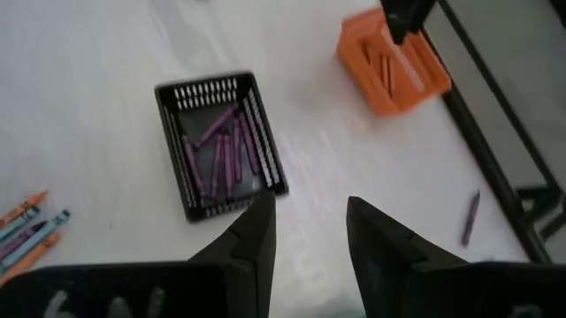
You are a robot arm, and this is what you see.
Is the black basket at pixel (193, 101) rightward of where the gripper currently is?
no
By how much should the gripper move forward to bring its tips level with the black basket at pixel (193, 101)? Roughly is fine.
10 inches
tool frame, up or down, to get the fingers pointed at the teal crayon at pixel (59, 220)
down
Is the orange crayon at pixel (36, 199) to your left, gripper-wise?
yes
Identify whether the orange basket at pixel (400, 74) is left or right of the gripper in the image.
right
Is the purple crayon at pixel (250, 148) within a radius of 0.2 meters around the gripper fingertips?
no
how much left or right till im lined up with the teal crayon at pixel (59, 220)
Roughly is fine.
left: 10 inches
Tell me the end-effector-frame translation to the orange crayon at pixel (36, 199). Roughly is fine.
left: 11 inches, then down: 4 inches, then forward: 7 inches
